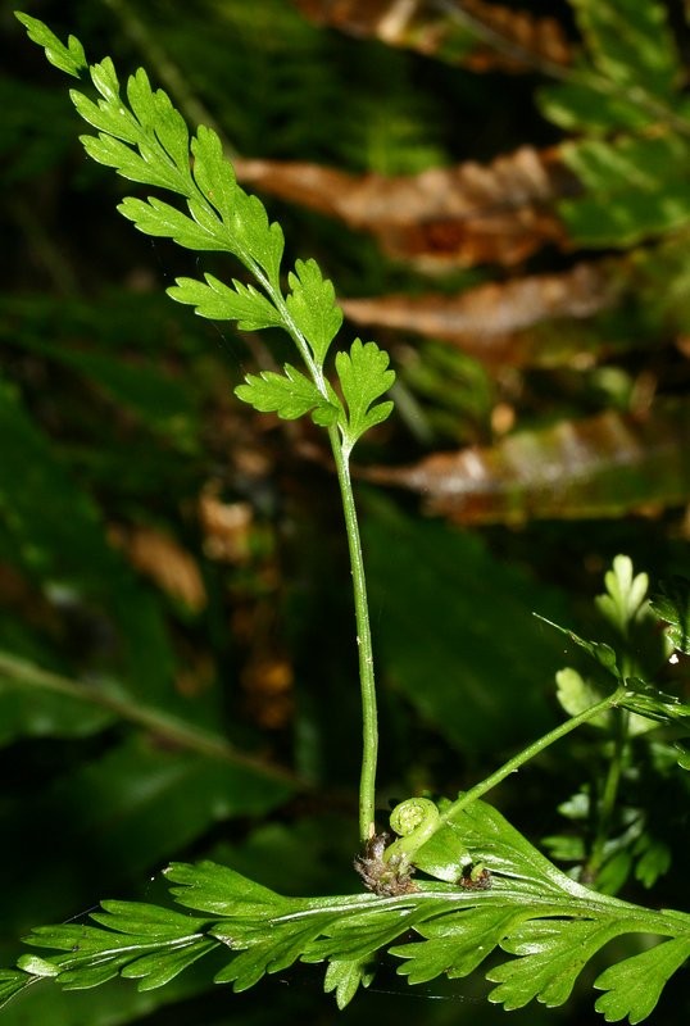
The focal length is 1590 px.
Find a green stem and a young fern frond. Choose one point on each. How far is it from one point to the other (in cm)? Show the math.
Green stem: pixel (355, 570), depth ≈ 13.0 cm
Young fern frond: pixel (262, 252), depth ≈ 14.0 cm
Gap across the image ≈ 2.9 cm
Depth gap = 14.0 - 13.0 = 1.0 cm
Total distance = sqrt(gap across the image^2 + depth gap^2) = sqrt(2.9^2 + 1.0^2) = 3.1 cm
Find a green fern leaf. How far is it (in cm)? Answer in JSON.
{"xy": [227, 302], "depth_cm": 13.8}
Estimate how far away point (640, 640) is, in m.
0.149
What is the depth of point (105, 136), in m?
0.136
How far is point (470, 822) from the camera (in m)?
0.137
